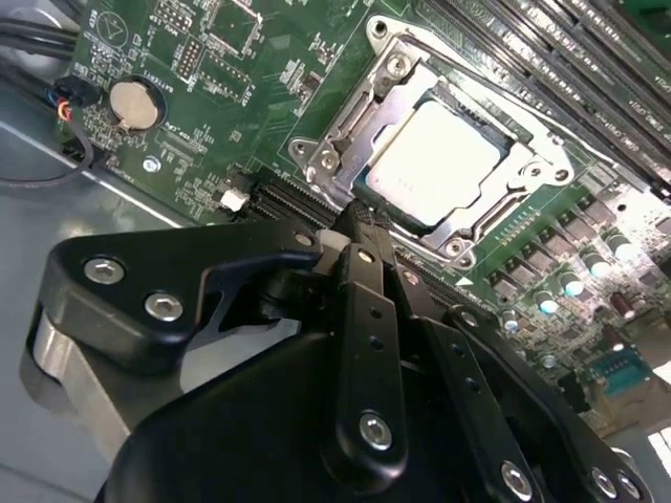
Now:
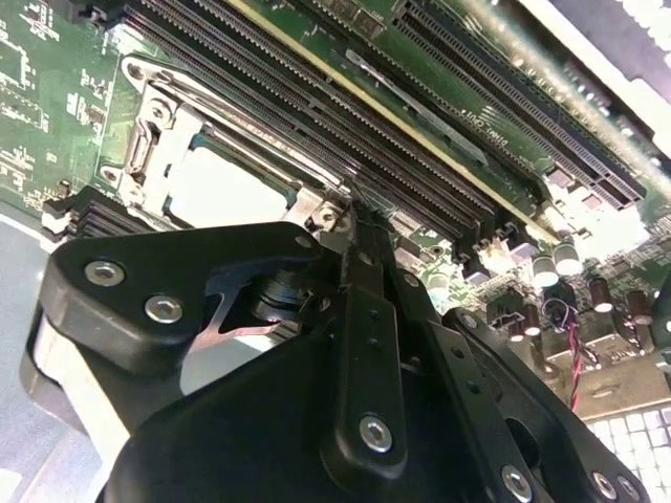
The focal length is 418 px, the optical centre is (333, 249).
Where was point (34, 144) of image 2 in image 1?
[222, 121]
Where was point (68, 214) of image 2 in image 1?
[249, 191]
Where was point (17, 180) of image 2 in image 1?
[180, 168]
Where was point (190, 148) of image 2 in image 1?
[414, 107]
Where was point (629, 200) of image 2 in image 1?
out of view
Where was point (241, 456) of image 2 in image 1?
on the gripper
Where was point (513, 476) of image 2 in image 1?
on the gripper
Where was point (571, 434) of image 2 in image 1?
on the gripper
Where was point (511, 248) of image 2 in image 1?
out of view
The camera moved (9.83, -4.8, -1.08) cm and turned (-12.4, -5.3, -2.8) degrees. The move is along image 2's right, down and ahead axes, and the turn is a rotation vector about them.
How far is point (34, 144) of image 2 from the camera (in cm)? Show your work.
In image 1: (222, 121)
Lens distortion: small
With the camera's turn undone = (222, 121) rotated by (12.4, 5.3, 2.8) degrees = (263, 12)
Parallax in x = 263 - 34 = 229 px
Pixels from centre = 263 - 333 = -70 px
Depth = (focal length × move right - pixels from centre × move ahead) / parallax = (418 × 9.83 - (-70) × (-1.08)) / 229 = (4108.94 - 75.6) / 229 = 4033.34 / 229 = 17.6 cm
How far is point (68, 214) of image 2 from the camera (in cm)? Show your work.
In image 1: (249, 191)
Lens distortion: small
With the camera's turn undone = (249, 191) rotated by (12.4, 5.3, 2.8) degrees = (290, 93)
Parallax in x = 290 - 68 = 222 px
Pixels from centre = 290 - 333 = -43 px
Depth = (focal length × move right - pixels from centre × move ahead) / parallax = (418 × 9.83 - (-43) × (-1.08)) / 222 = (4108.94 - 46.44) / 222 = 4062.5 / 222 = 18.3 cm
